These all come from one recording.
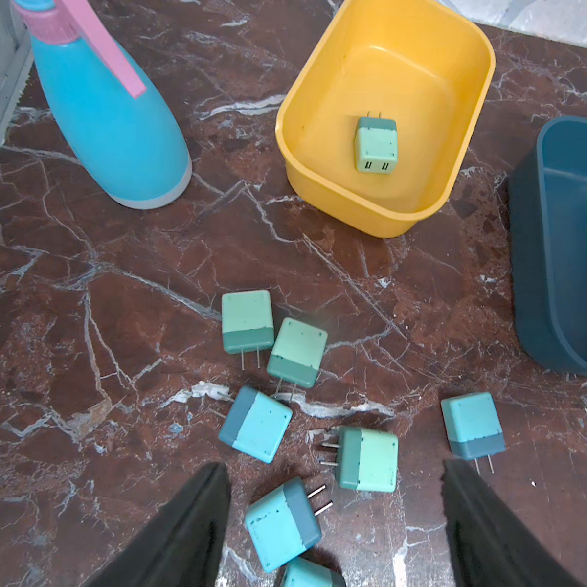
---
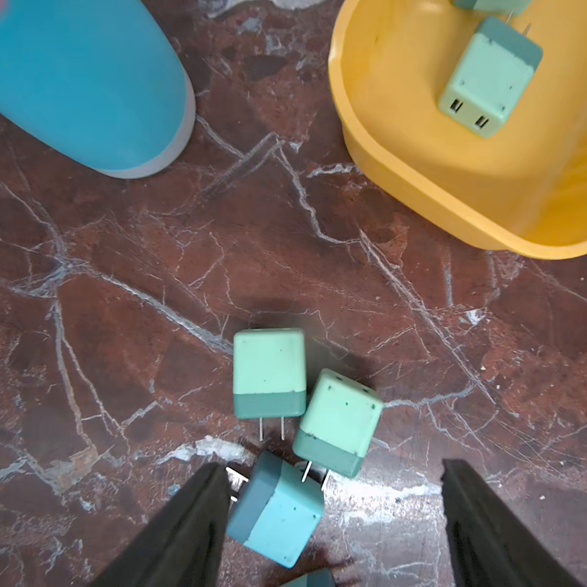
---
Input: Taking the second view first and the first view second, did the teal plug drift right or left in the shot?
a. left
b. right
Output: a.
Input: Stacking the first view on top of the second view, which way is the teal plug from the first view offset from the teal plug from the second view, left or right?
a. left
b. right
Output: a.
